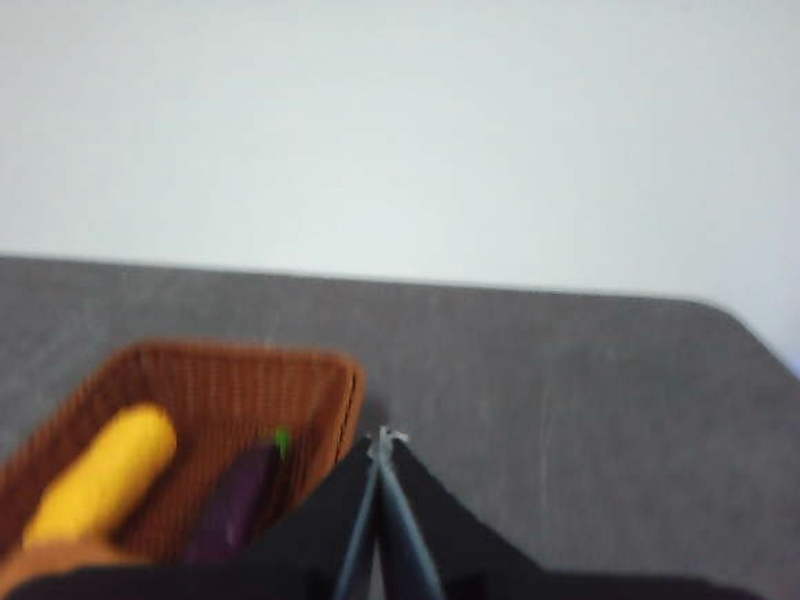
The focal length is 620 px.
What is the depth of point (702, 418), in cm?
55.8
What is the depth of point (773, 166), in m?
0.69
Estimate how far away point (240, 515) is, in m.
0.35
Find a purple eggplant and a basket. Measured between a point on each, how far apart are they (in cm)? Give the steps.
Purple eggplant: at (229, 516), depth ≈ 35.0 cm
Basket: at (226, 396), depth ≈ 49.3 cm
Offset in the image plane ≈ 6.4 cm
Depth offset = 49.3 - 35.0 = 14.3 cm
Straight-line distance = sqrt(offset in the image plane^2 + depth offset^2) = sqrt(6.4^2 + 14.3^2) = 15.7 cm
